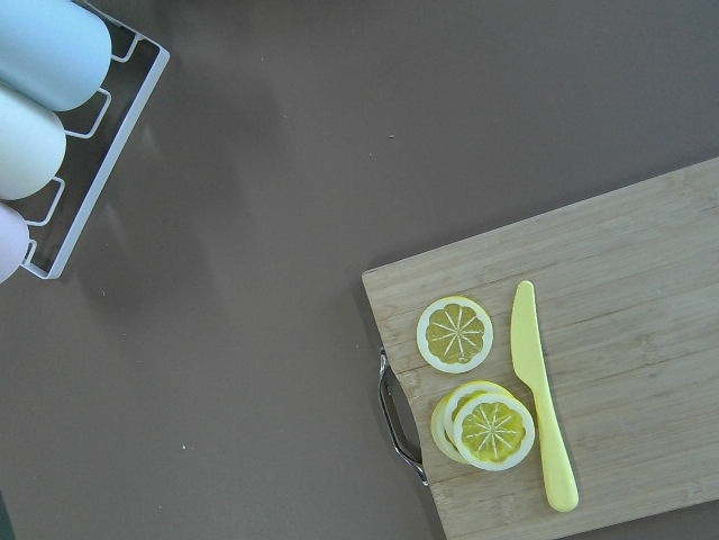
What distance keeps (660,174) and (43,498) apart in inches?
23.36

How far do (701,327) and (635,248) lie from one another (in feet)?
0.244

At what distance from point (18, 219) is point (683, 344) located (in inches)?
19.76

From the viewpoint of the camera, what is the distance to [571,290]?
0.392 meters

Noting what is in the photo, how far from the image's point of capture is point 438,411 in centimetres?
40.1

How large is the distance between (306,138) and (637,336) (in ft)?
0.985

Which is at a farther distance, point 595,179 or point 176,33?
point 176,33

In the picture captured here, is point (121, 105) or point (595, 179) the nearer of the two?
point (595, 179)

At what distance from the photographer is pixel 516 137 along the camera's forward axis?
1.346 feet

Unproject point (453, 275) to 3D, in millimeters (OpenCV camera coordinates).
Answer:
(72, 1, 405)

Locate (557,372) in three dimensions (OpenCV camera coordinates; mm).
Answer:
(149, 75, 394)

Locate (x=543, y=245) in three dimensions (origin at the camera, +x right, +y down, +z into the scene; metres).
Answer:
(0.138, -0.021, 0.395)

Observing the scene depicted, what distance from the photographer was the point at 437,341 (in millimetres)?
403

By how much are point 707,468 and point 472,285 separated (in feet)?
0.708

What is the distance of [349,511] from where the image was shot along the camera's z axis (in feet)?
1.421

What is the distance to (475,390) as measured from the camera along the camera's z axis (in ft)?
1.281

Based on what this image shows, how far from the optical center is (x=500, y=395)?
0.385m

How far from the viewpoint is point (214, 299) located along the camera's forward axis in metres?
0.448

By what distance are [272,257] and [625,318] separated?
0.280 m

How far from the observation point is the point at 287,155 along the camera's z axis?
43.7 cm

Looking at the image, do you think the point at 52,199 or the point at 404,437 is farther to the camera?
the point at 52,199
